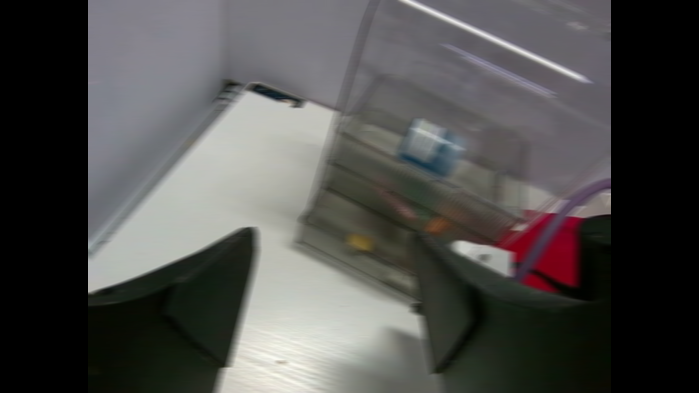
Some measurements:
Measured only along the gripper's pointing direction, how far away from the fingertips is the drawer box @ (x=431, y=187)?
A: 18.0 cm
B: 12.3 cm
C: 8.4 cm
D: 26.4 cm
A

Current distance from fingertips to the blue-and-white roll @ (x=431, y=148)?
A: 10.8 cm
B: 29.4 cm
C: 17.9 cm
B

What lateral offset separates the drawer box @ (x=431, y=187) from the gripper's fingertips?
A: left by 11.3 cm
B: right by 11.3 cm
B

